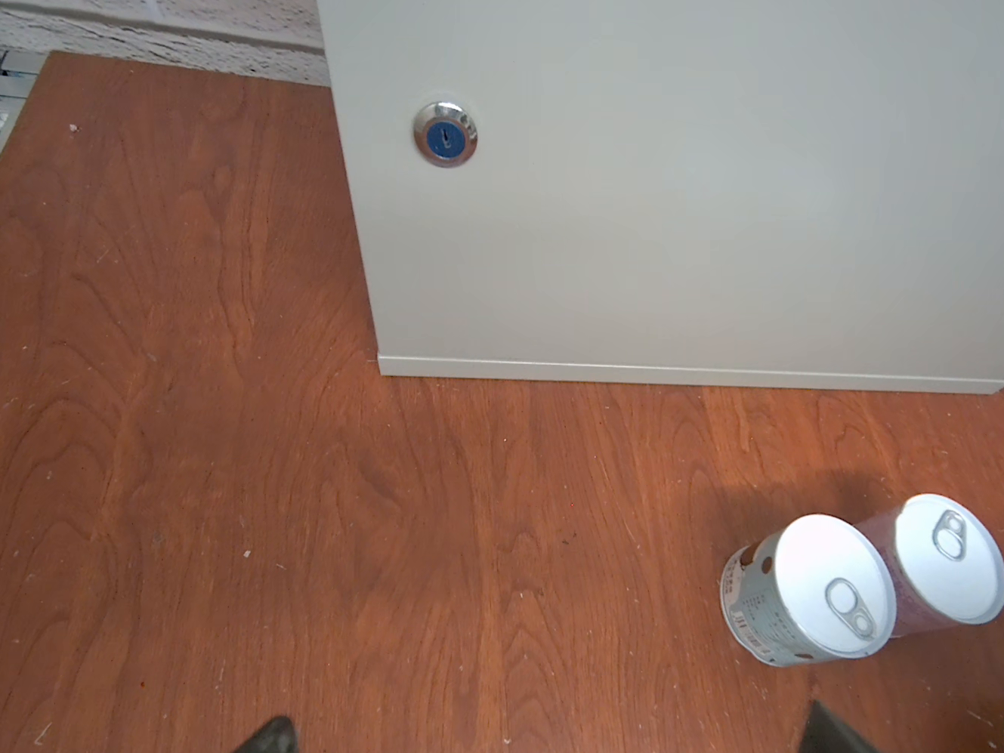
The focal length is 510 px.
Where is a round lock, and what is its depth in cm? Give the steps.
Position in the image: (446, 136)
Opposite edges: (423, 155), (465, 113)
Size in pixels = sqrt((465 - 423)^2 + (155 - 113)^2) = 59 px
Physical size: about 2.4 cm
Depth = focal length * physical size / size in pixels = 510 * 2.4 / 59 = 20.7 cm
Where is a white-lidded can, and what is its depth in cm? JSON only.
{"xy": [809, 602], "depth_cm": 28.3}
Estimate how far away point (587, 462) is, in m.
0.361
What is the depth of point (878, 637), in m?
0.282
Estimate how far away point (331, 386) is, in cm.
34.7
